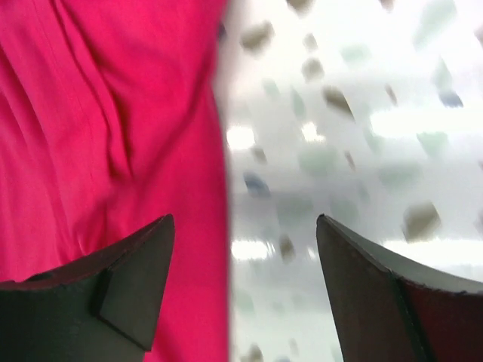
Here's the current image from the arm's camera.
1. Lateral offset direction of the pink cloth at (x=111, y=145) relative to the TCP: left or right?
left
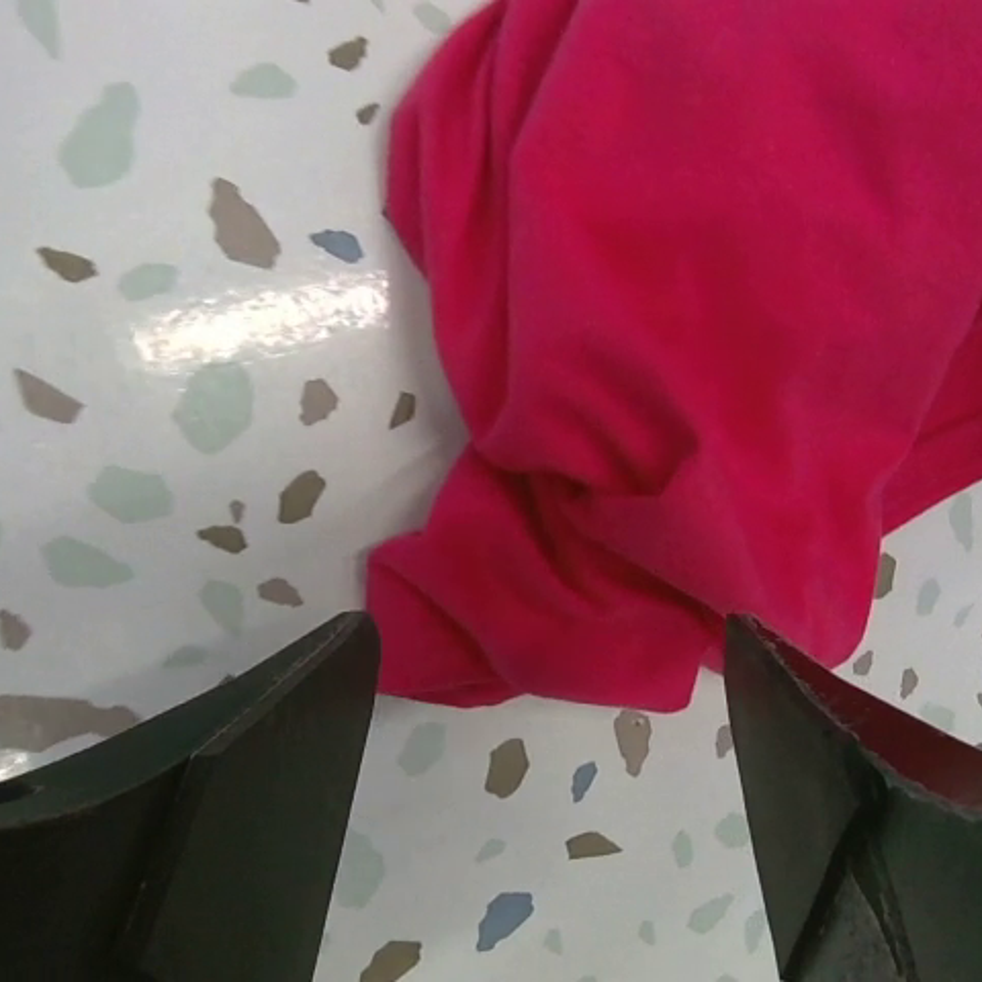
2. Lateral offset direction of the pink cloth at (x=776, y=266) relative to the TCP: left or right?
right
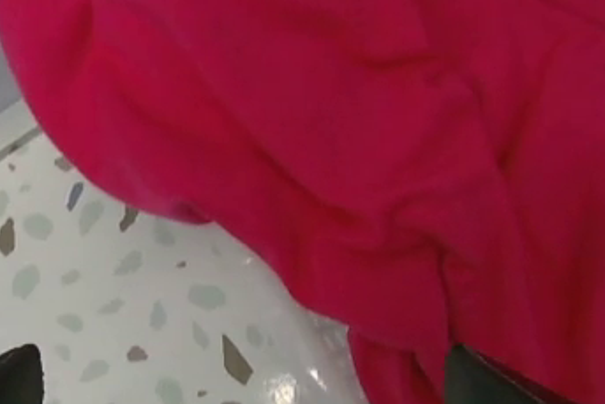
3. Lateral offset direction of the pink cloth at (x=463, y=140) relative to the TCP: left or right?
right
